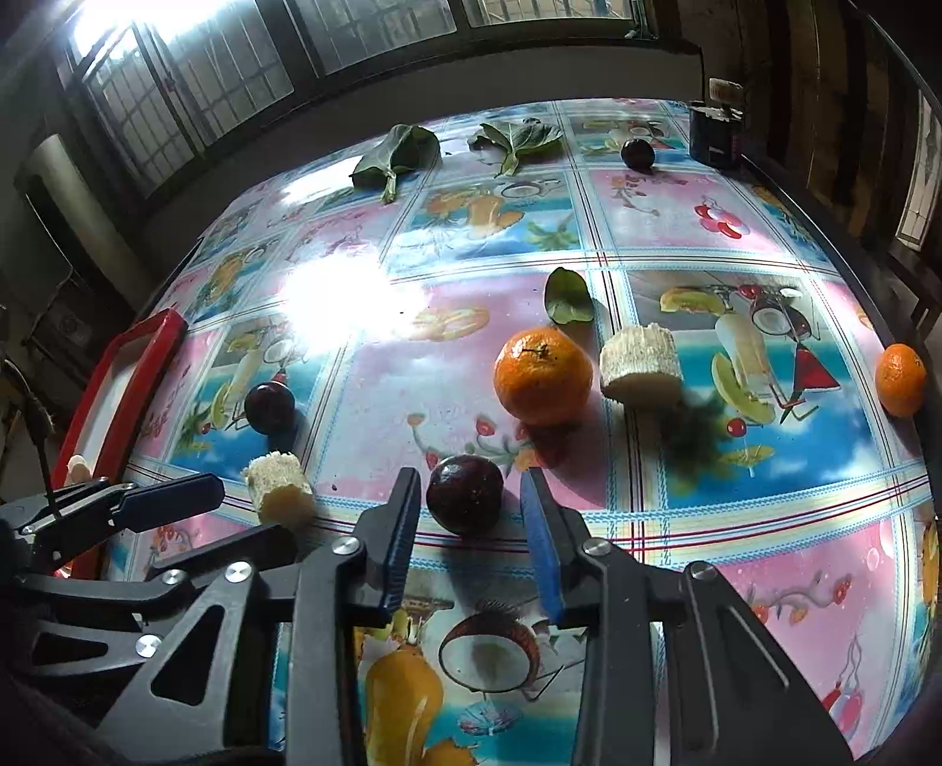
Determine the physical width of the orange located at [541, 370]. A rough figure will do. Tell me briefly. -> Maybe 0.04 m.
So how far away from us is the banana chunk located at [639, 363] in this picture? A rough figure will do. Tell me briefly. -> Somewhere near 0.11 m.
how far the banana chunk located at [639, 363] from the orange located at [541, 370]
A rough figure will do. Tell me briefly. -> roughly 0.03 m
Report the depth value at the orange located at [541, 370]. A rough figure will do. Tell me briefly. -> Depth: 0.12 m.
